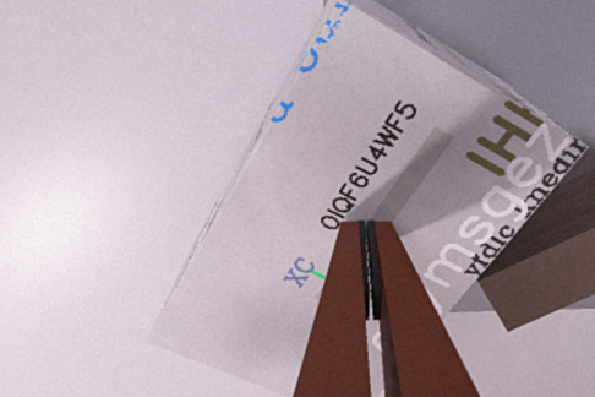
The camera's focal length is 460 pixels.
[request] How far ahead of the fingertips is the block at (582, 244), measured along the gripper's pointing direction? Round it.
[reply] 3 cm.
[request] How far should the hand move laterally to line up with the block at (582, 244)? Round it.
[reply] Right by 9 cm.
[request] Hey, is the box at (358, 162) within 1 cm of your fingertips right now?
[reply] Nope.
